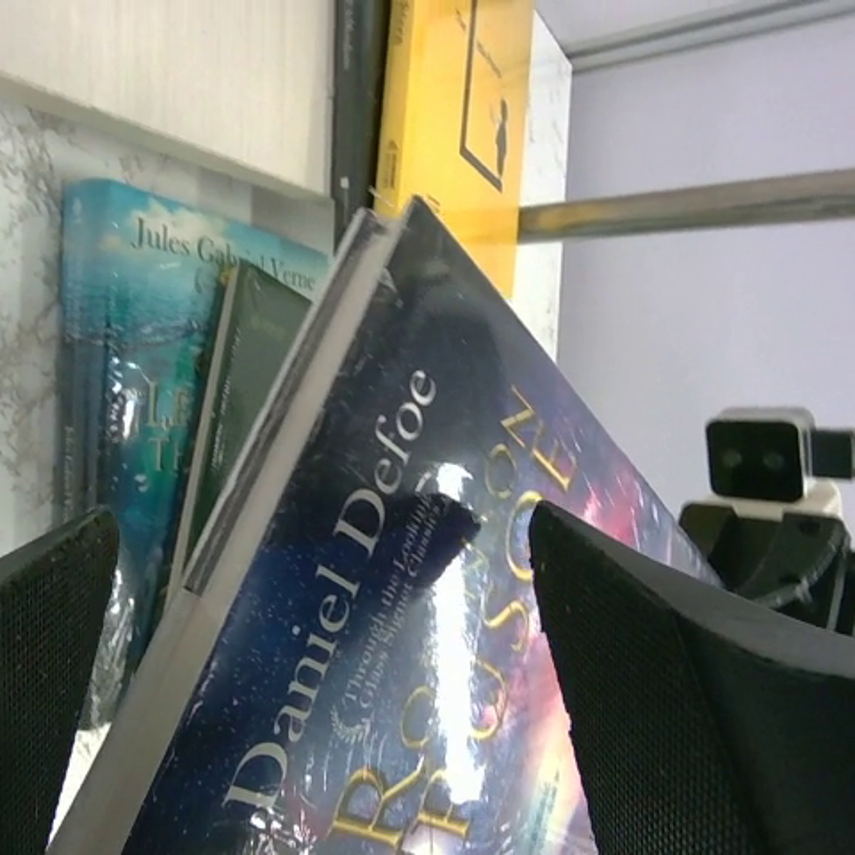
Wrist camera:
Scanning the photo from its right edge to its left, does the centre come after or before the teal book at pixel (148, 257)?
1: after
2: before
2: before
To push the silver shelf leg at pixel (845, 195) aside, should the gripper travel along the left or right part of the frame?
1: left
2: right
2: right
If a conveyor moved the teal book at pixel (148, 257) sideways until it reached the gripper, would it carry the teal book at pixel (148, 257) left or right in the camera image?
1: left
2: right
2: right
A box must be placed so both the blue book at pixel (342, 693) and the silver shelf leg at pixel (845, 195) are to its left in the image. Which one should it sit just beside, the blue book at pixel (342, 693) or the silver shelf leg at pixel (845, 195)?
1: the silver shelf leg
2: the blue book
1: the silver shelf leg
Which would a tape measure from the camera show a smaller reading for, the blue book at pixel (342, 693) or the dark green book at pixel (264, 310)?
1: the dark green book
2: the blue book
2: the blue book
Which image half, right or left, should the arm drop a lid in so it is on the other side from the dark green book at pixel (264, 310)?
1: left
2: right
2: right
